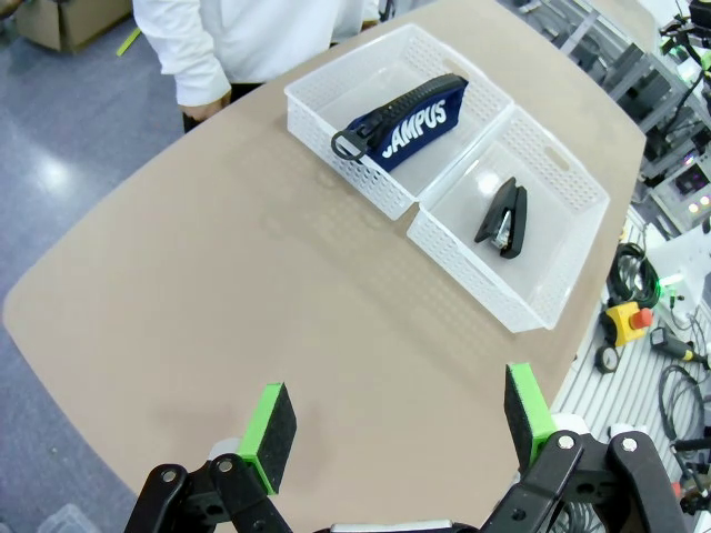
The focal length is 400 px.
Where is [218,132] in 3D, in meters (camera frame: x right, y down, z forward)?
(-0.185, -0.185, 0.490)

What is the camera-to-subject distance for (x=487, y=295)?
0.481m

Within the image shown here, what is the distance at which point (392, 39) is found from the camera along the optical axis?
0.555 meters

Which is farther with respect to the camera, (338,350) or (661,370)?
(661,370)

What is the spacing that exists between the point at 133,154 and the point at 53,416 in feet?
3.439

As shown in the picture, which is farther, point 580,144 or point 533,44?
point 533,44

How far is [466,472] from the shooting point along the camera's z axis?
0.421 meters

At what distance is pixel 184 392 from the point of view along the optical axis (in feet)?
1.233

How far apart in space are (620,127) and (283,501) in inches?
39.85

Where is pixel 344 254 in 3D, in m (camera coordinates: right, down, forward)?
(-0.015, -0.021, 0.477)

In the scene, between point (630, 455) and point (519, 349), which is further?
point (519, 349)

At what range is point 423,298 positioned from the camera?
1.590 feet

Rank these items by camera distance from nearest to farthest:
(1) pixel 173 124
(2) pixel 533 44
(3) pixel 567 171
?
(3) pixel 567 171 < (2) pixel 533 44 < (1) pixel 173 124

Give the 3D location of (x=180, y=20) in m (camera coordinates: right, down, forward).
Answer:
(-0.256, -0.364, 0.461)

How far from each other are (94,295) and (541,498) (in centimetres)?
45.4

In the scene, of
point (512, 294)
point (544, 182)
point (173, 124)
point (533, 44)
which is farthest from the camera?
point (173, 124)

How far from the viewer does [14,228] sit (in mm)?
1181

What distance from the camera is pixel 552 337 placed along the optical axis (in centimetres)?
51.6

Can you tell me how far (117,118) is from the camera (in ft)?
4.745

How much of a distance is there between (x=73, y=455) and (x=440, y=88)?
1.438 m

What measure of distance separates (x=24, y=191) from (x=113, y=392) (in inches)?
59.08

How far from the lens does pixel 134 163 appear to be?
140.3cm

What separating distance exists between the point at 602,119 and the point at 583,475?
3.116ft
